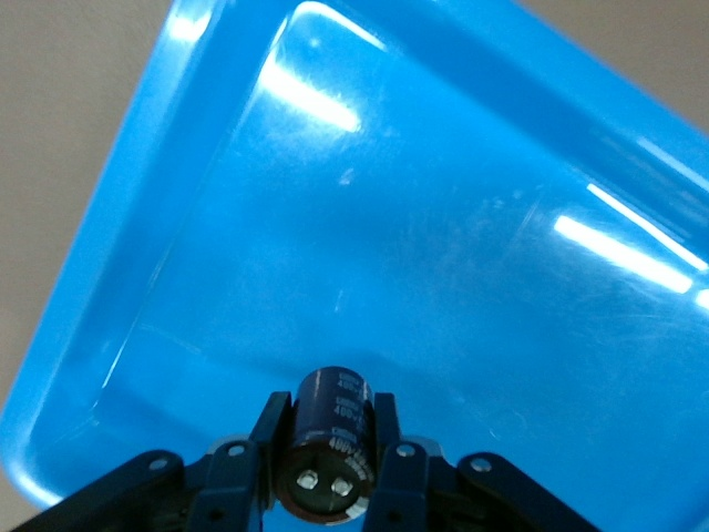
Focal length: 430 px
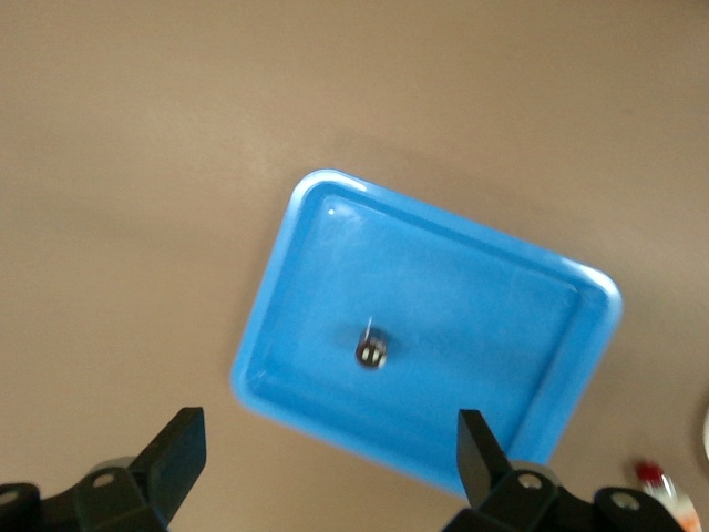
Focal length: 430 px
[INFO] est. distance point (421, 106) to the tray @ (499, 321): 23.1 centimetres
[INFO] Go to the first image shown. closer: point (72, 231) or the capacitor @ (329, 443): the capacitor @ (329, 443)
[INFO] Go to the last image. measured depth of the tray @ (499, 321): 44.5 centimetres
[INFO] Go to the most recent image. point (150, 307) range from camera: 47.4 centimetres
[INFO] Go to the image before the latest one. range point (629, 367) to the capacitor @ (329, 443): 14.7 centimetres
